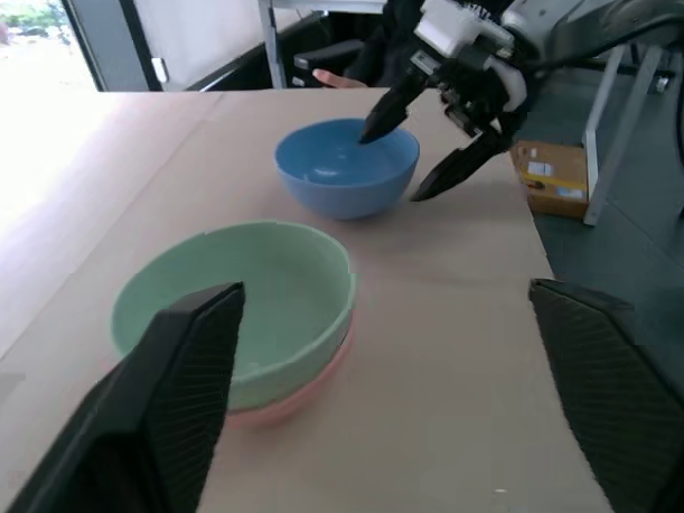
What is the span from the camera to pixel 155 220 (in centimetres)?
42.5

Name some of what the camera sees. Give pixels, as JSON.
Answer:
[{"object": "small box", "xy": [552, 177]}]

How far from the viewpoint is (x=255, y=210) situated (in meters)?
0.424

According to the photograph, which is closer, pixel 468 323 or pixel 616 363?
pixel 616 363

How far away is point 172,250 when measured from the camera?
281 mm

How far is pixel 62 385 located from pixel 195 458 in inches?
10.72

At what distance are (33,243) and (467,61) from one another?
1.353 ft

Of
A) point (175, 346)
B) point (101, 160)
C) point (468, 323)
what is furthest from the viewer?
point (101, 160)

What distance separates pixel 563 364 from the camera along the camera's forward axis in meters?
0.088

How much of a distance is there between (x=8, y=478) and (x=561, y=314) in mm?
297

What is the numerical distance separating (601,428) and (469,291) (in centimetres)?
25.3

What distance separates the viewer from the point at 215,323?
3.21 inches

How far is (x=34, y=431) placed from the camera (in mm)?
263

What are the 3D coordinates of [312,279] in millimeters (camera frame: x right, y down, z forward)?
(-19, 15, 286)

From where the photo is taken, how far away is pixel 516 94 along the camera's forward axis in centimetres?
32.1

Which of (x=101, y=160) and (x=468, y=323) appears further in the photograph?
(x=101, y=160)

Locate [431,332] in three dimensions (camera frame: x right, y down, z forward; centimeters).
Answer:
(6.0, 5.1, 29.5)

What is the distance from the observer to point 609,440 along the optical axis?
0.239 feet
